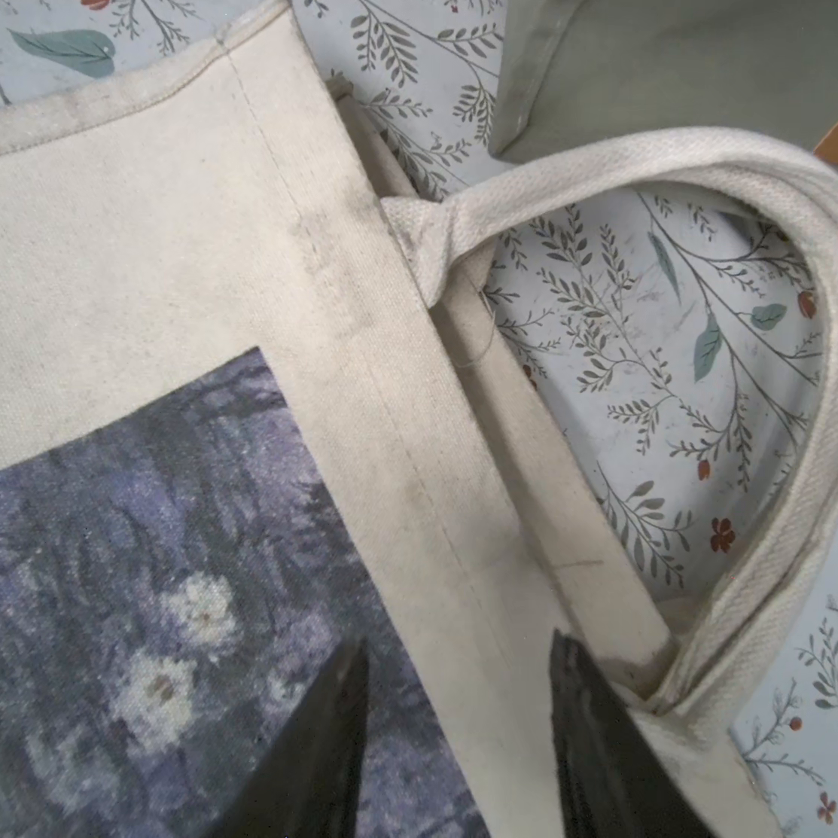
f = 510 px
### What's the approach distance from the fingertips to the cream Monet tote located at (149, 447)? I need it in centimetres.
6

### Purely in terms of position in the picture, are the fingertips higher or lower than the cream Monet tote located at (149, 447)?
lower

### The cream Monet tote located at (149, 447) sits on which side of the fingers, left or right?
left

